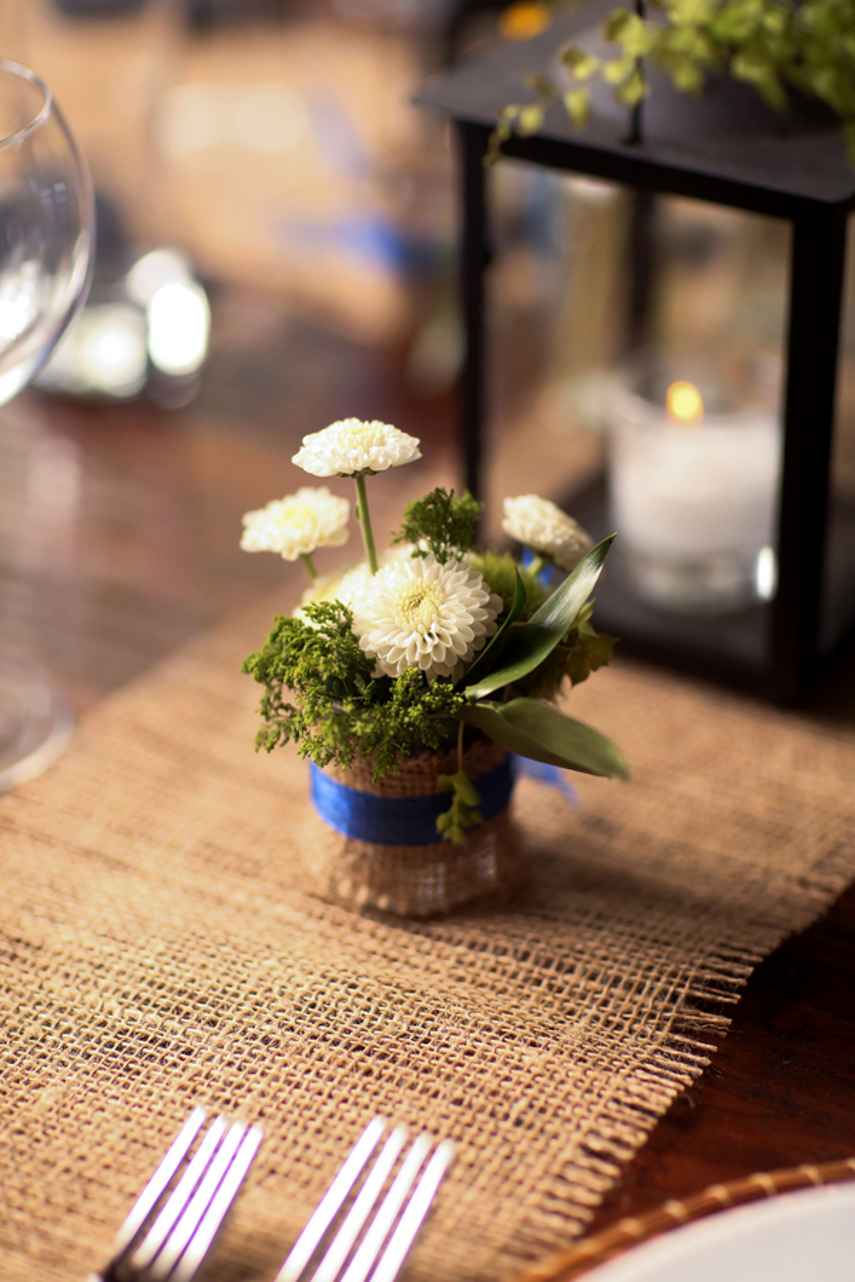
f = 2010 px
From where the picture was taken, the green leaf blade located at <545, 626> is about 0.626m away.
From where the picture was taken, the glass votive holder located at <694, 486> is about 0.831m away.
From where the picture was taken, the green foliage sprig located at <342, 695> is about 0.628m away.
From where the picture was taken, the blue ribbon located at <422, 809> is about 0.652m away.
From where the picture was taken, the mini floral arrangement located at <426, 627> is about 0.610m away.
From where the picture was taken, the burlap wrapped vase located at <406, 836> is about 0.659m away.
